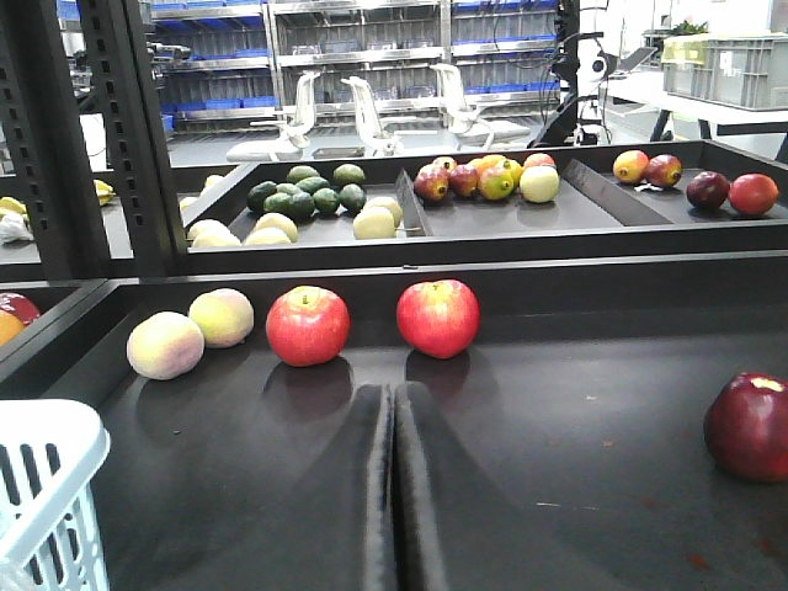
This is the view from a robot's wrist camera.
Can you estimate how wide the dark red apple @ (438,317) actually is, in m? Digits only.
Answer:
0.10
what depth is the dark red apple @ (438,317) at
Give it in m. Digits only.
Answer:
0.69
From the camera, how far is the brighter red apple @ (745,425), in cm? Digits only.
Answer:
48
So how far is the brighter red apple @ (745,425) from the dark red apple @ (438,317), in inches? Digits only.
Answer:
12
